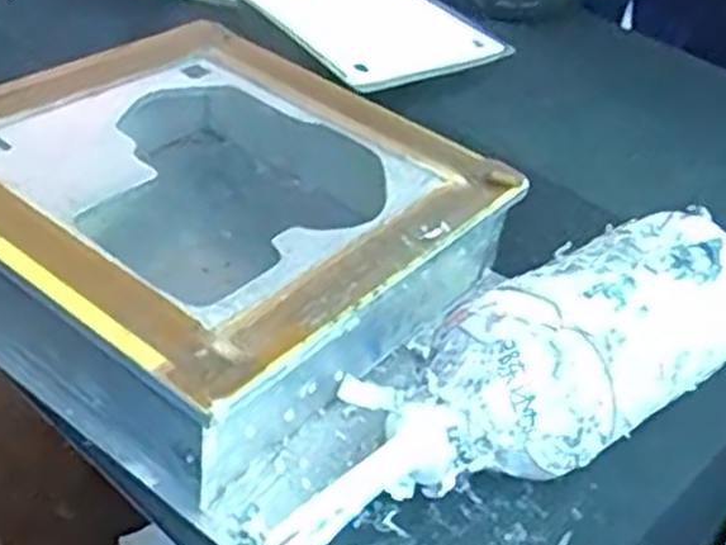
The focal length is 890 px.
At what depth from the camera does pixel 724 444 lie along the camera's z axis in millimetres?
375

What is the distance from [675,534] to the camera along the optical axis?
13.41 inches

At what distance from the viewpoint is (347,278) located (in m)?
0.329

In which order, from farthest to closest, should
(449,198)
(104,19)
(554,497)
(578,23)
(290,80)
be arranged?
1. (578,23)
2. (104,19)
3. (290,80)
4. (449,198)
5. (554,497)

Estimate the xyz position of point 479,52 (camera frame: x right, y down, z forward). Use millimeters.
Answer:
(75, -142, 580)

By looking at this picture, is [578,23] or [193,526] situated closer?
[193,526]

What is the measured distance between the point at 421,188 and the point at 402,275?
2.53 inches

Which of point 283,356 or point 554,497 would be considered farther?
point 554,497

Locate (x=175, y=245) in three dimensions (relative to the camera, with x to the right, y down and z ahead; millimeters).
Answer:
(-89, -13, 425)

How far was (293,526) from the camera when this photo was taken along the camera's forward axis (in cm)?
28.1

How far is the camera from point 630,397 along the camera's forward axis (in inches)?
12.59

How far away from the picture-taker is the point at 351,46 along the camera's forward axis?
0.655m

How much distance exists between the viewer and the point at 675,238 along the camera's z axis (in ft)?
1.181

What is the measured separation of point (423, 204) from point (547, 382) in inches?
4.12

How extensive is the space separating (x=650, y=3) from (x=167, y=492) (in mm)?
728

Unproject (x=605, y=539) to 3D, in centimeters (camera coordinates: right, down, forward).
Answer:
(9.0, 9.9, 33.1)

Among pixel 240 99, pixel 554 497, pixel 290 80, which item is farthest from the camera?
pixel 240 99

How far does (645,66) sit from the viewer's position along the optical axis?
65.9cm

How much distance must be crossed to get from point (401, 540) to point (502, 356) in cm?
7.5

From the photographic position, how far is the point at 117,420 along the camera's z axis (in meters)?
0.322

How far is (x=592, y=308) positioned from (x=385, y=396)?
3.66 inches

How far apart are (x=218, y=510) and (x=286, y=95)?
0.690 feet
